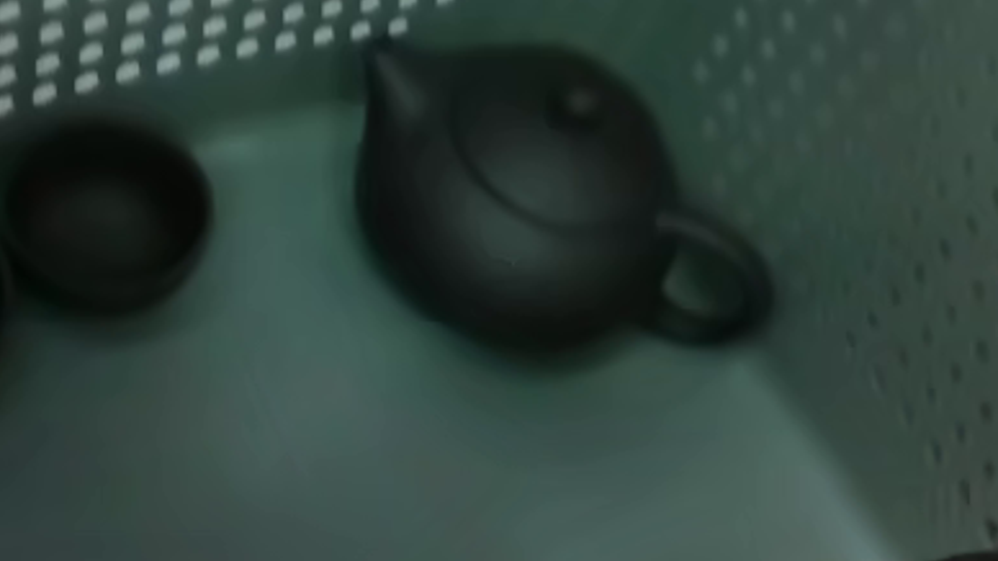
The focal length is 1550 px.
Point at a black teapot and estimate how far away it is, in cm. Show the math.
Position in the image: (523, 212)
Opposite edges: (559, 347), (572, 52)
Apparent size = sqrt((572 - 559)^2 + (347 - 52)^2) = 295 px
True size ≈ 7.1 cm
Depth = focal length * true size / apparent size = 1550 * 7.1 / 295 = 37.3 cm
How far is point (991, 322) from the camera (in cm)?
33.4
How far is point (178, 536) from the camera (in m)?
0.334
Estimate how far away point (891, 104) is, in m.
0.343
